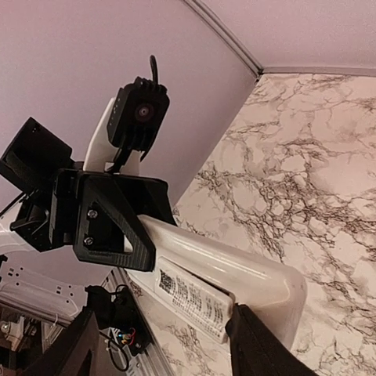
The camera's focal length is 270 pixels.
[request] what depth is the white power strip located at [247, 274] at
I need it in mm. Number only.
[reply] 103
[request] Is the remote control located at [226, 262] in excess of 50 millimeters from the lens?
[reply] yes
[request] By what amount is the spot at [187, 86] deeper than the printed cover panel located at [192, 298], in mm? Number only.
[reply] 597
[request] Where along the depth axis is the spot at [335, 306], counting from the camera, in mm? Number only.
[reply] 318
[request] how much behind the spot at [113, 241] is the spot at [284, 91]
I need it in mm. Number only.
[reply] 429
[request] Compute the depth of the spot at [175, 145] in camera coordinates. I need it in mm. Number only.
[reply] 749
